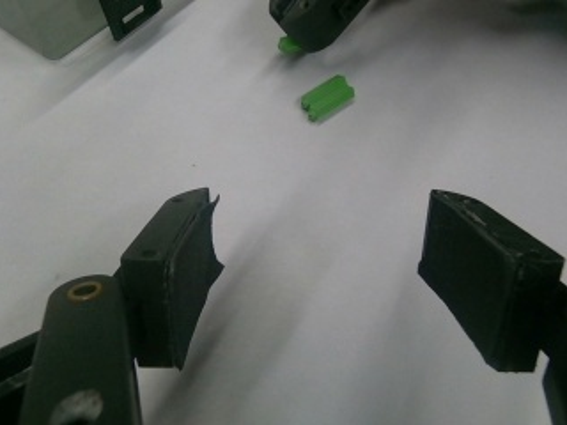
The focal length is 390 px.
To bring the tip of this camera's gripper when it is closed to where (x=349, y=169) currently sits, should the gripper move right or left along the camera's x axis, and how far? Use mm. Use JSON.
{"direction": "right", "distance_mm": 19}

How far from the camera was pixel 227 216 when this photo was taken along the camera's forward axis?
0.461 ft

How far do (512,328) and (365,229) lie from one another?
0.089 m

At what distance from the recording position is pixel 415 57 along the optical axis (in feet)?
0.637

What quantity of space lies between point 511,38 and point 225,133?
176 mm

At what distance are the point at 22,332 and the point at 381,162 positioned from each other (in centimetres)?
14.2

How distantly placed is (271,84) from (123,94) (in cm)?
6.2

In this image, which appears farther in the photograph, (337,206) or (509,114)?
(509,114)

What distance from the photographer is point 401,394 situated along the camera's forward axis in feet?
0.417

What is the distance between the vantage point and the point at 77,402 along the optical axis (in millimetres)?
45

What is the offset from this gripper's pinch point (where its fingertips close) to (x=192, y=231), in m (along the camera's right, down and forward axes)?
(-0.027, 0.002, -0.033)

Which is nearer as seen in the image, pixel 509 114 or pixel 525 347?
pixel 525 347

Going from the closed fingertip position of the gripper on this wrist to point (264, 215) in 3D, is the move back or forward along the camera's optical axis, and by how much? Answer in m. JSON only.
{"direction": "forward", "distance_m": 0.032}

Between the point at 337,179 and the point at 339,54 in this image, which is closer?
the point at 337,179

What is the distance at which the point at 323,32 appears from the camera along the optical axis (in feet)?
0.509

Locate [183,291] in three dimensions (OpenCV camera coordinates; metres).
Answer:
(-0.019, 0.015, 0.074)

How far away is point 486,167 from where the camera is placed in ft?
0.573

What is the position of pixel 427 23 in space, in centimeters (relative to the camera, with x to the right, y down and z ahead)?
(7.8, -10.2, 20.7)

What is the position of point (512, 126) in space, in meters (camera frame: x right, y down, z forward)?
(0.112, -0.042, 0.188)

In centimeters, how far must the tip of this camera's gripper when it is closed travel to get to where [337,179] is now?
4.9

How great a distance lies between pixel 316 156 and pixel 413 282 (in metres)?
0.062

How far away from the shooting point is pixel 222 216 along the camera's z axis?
0.140m

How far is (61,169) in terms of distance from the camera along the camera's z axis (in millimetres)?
135

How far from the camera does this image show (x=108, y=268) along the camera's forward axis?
0.125 m

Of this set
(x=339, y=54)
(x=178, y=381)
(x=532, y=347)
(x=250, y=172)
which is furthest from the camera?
(x=339, y=54)

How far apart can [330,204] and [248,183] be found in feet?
0.107

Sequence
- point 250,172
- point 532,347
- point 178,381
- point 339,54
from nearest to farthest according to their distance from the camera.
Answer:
point 532,347 → point 178,381 → point 250,172 → point 339,54
